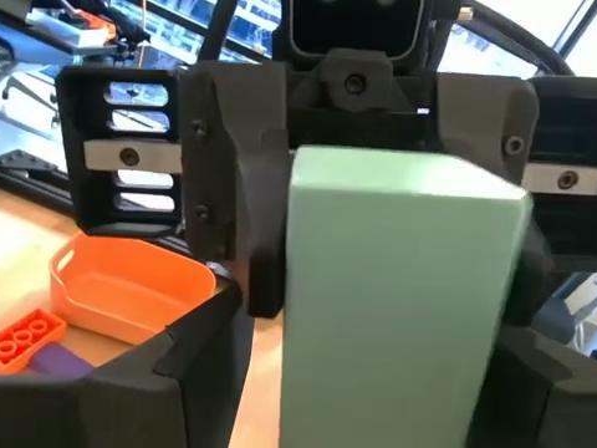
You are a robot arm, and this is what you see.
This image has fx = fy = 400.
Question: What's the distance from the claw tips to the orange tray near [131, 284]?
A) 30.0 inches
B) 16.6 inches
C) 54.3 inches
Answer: B

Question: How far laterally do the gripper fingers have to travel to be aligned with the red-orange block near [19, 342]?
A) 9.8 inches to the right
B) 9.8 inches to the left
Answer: B

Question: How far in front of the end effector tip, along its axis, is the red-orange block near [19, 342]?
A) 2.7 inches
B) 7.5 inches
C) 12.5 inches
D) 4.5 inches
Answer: B

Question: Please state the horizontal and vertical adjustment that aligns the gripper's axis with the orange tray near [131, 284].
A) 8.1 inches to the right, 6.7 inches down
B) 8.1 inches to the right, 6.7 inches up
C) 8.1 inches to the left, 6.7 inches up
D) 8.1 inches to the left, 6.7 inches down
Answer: D

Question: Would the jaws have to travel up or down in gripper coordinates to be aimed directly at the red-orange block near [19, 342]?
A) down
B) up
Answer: A

